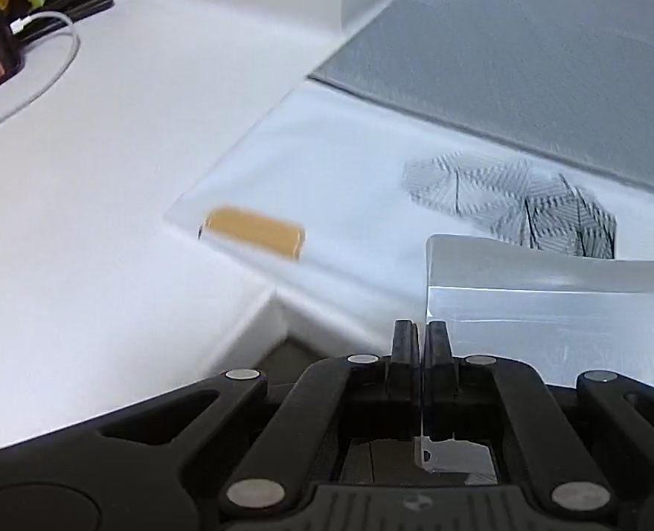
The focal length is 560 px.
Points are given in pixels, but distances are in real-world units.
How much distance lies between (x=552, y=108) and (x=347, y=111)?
145 mm

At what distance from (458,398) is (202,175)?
281 mm

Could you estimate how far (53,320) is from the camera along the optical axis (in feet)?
0.96

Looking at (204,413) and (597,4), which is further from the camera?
(597,4)

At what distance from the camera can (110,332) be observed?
28.7 cm

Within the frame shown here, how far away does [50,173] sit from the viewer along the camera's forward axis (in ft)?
1.21

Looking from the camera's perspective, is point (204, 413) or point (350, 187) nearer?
point (204, 413)

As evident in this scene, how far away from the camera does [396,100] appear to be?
366 mm

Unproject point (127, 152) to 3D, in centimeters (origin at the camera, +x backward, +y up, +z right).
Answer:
(-37.3, 7.6, -14.4)

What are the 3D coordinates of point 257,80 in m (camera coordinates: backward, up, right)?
(-0.409, 0.139, -0.057)

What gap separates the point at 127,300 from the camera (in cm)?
29.8

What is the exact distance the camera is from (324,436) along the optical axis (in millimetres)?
80

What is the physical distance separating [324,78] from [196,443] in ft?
1.12

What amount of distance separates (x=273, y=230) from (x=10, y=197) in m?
0.22

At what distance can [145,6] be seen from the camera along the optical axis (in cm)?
51.3

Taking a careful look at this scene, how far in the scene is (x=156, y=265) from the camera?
0.31m

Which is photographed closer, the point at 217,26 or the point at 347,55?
the point at 347,55

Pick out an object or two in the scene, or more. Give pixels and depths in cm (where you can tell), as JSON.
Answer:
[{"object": "white sheet", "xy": [346, 180], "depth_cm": 31.9}, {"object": "clear plastic tray", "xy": [591, 329]}, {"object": "crumpled black-and-white wrapper", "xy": [510, 198], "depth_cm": 30.4}, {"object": "grey mat", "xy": [584, 61], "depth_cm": 39.0}]
